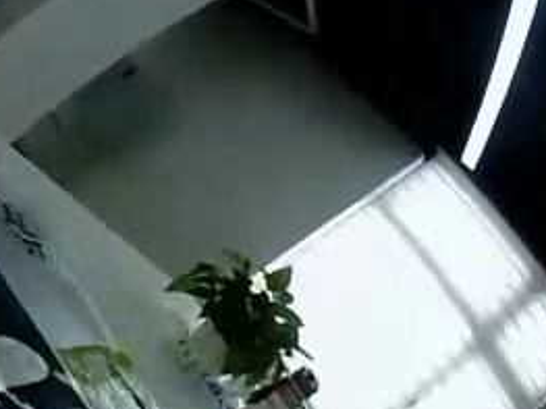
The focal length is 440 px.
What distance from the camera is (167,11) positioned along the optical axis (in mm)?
2633

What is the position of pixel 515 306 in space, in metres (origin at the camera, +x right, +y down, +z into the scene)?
(1.571, 0.541, 2.439)

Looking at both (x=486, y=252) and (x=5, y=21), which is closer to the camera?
(x=5, y=21)

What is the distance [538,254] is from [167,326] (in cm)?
252.8

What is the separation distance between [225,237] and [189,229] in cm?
24.1

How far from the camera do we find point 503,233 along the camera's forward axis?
2.657 meters

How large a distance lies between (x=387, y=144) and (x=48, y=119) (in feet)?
8.771

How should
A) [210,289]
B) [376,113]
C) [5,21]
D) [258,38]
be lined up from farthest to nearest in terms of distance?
[258,38] > [376,113] > [5,21] > [210,289]

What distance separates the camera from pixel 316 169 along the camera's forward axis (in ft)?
9.555

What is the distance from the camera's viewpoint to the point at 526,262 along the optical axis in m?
2.553

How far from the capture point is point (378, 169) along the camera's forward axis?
2890 mm

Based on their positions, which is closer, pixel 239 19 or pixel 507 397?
pixel 507 397

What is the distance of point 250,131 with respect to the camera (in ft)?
10.082

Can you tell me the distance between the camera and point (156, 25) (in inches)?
104.99

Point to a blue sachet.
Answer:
[28,378]

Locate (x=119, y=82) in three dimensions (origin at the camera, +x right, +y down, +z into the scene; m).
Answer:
(-1.216, -1.065, 3.411)

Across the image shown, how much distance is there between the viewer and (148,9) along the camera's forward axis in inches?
100.07

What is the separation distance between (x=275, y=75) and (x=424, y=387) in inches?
94.06
